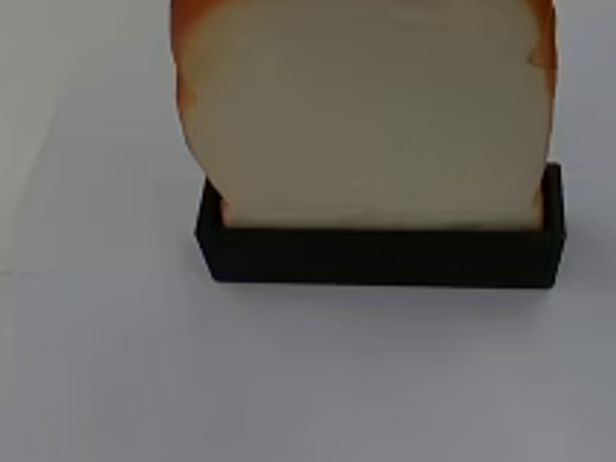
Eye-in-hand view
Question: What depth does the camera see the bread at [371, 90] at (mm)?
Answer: 245 mm.

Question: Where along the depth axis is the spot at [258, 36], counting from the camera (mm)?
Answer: 232 mm.

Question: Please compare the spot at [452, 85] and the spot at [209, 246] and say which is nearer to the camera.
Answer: The spot at [452, 85].

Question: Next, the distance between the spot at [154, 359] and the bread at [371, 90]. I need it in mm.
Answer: 121 mm.

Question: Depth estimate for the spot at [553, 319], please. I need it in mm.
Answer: 290 mm.

